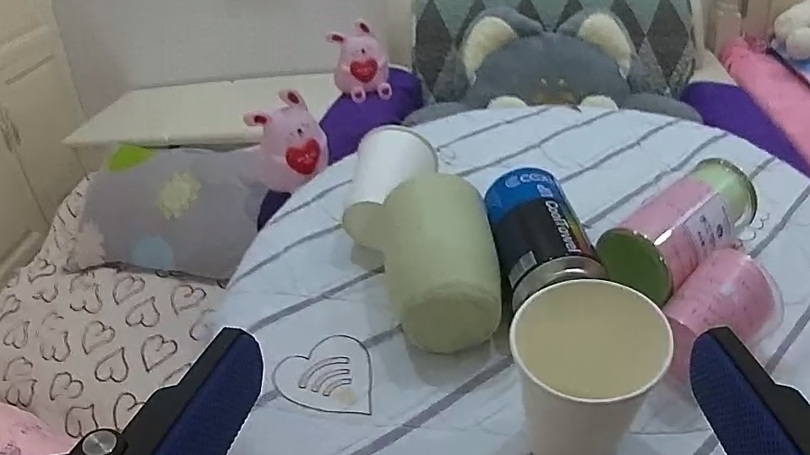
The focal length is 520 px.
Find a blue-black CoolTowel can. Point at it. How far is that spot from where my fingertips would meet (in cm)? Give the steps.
Where the fingertips would meet: at (471, 318), depth ≈ 13.1 cm
Blue-black CoolTowel can: at (542, 241), depth ≈ 31.6 cm
Ahead = object depth − fingertip depth = 31.6 − 13.1 = 18.5 cm
Right of the fingertips ≈ 4.3 cm
Down from the fingertips ≈ 0.1 cm
Distance = √(ahead² + right² + down²) = √(18.5² + 4.3² + 0.1²) = 19.0 cm
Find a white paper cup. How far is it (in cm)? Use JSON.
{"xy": [589, 341], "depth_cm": 23.6}
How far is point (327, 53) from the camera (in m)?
1.42
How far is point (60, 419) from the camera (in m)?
0.64
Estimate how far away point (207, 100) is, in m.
1.38
